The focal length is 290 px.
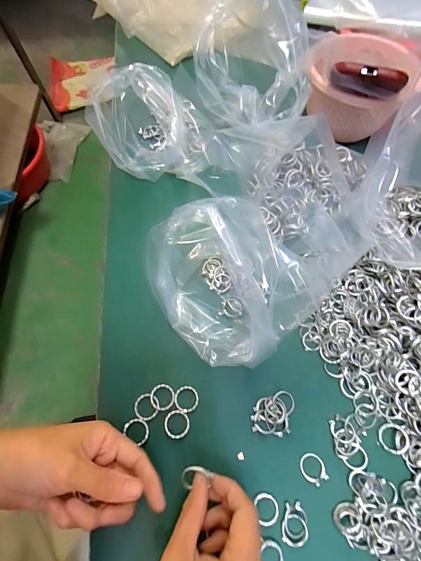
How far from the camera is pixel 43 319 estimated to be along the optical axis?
104.9 cm

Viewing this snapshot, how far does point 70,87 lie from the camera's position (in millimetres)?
1506

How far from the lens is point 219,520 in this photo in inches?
9.12

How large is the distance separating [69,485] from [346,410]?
24.7 centimetres

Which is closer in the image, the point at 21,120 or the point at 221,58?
the point at 221,58

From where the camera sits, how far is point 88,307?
3.505ft

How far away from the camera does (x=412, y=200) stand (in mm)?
336

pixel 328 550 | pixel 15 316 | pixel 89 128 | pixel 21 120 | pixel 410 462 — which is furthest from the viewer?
pixel 89 128

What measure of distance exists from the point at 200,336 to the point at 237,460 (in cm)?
11.8

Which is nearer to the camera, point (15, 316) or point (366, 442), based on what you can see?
point (366, 442)

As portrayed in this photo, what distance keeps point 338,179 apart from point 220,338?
0.242m

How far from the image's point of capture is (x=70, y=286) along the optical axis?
1.125 m

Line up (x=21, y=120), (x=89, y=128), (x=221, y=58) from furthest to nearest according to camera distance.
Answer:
1. (x=89, y=128)
2. (x=21, y=120)
3. (x=221, y=58)

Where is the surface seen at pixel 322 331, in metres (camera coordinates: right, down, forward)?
(0.118, 0.053, 0.310)

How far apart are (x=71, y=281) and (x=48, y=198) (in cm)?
42.6

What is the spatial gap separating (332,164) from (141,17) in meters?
0.472

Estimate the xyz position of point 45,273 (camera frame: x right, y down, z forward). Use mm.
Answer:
(-667, -28, 1162)

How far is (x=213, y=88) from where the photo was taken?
0.346 metres

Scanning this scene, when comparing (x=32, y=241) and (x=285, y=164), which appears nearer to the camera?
(x=285, y=164)

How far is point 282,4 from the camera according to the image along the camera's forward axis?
287mm

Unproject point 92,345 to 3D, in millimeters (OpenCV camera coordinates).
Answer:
(-419, 231, 1027)

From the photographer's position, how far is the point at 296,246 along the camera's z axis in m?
0.351

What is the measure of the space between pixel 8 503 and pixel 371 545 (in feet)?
0.915
